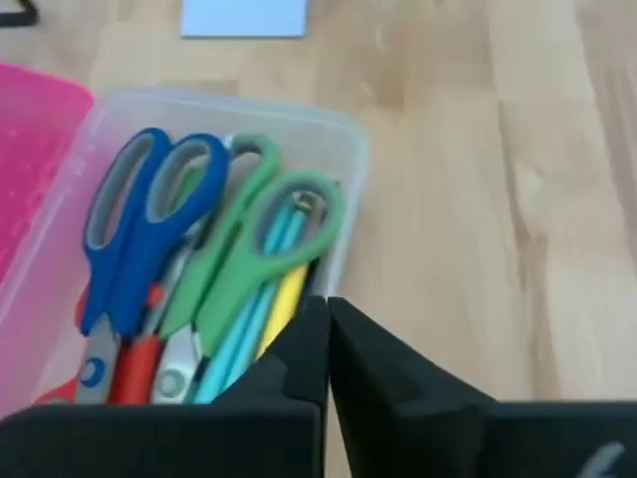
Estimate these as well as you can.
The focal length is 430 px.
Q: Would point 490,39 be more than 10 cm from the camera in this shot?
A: Yes.
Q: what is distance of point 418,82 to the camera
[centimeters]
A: About 23.2 cm from the camera.
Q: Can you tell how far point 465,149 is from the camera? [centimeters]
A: It's roughly 21.5 cm from the lens.
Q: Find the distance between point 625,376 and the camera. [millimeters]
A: Depth: 171 mm.
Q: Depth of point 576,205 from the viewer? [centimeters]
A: About 20.1 cm from the camera.
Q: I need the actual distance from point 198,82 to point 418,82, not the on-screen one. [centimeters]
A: I'd say 12.2 cm.
